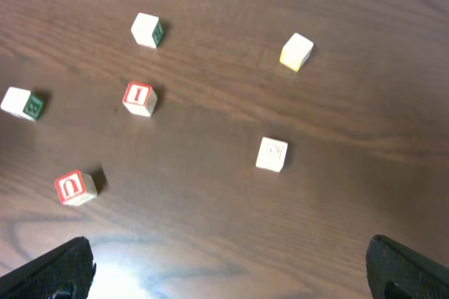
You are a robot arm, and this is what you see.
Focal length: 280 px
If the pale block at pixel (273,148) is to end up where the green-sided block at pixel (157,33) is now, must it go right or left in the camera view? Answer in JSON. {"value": "left"}
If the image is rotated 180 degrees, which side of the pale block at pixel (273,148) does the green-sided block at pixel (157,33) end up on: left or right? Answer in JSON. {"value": "right"}
